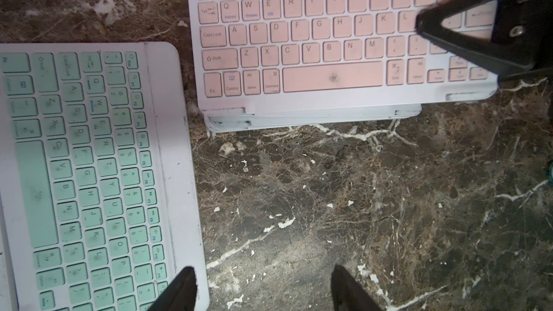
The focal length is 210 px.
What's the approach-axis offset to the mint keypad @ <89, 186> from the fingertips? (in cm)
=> 9.5 centimetres
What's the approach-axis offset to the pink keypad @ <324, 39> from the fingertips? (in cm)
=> 13.4 centimetres
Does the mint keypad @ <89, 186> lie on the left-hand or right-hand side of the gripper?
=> Left
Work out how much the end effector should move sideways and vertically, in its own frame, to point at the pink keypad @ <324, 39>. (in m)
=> 0.051 metres to the right, 0.090 metres up
